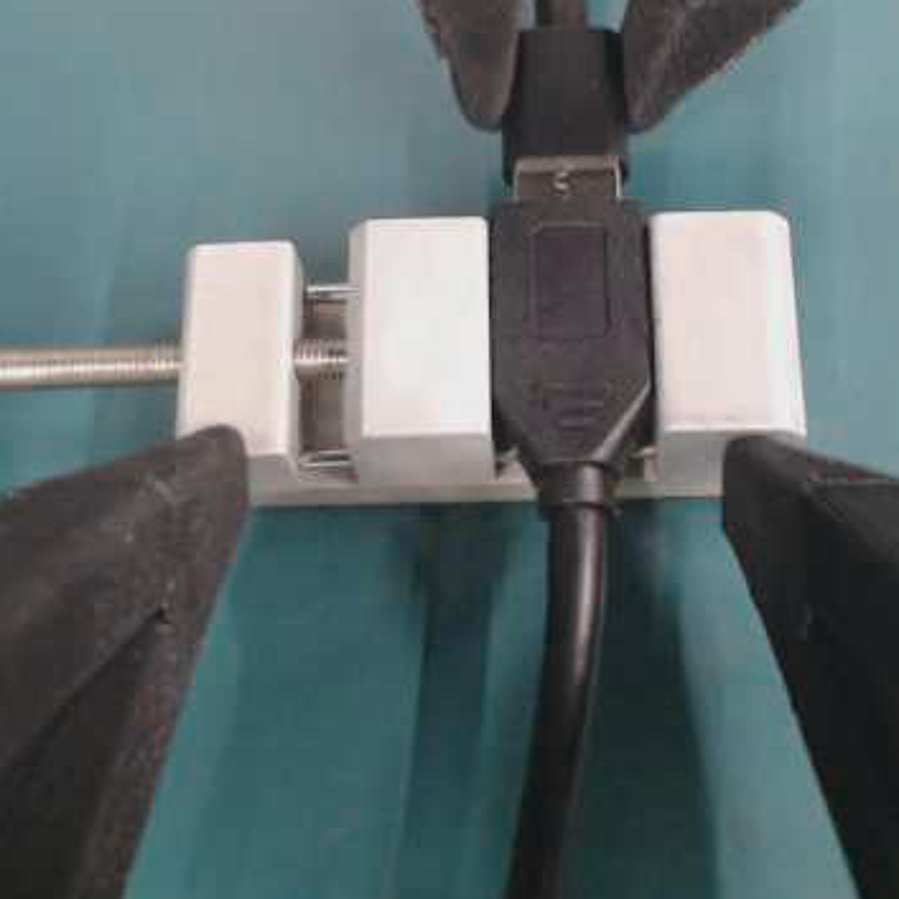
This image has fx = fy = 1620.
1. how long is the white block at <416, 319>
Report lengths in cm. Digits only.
2.8
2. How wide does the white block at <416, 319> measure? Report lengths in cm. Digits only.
1.4
